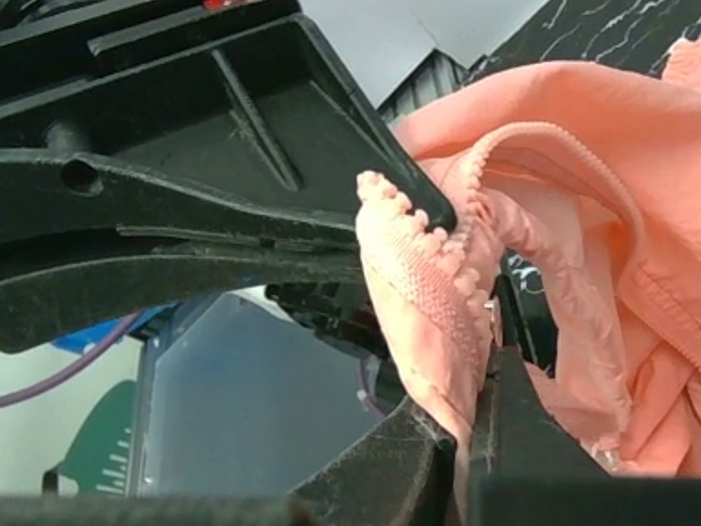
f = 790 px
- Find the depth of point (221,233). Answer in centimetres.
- 18.2 centimetres.
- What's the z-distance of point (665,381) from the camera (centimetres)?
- 34.6 centimetres.
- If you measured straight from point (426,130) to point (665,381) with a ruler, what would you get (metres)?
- 0.214 metres.
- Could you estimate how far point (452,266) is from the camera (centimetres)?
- 13.8 centimetres.
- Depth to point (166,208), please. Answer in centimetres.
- 18.1 centimetres.
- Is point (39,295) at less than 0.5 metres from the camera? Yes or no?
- Yes.
